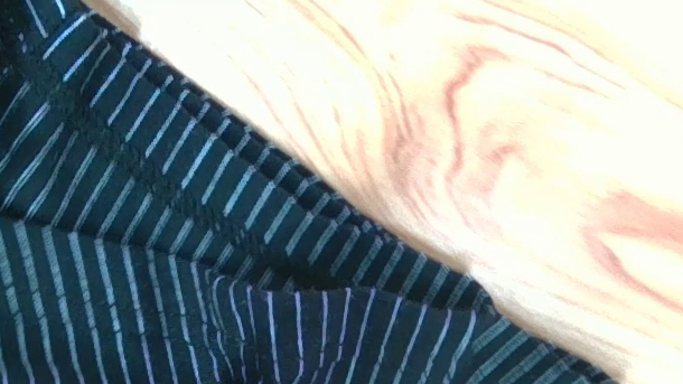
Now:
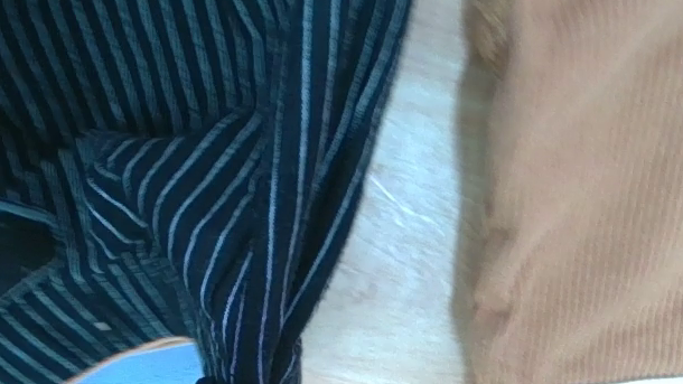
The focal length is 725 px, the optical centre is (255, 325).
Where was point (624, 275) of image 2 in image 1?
out of view
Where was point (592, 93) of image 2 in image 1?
out of view
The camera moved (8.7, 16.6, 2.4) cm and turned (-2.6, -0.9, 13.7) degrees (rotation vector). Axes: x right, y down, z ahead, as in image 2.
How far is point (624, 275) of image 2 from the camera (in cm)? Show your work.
In image 1: out of view, so can't triangulate
Estimated depth: about 17.9 cm
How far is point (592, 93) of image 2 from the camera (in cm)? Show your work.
In image 1: out of view, so can't triangulate
Estimated depth: about 15.8 cm
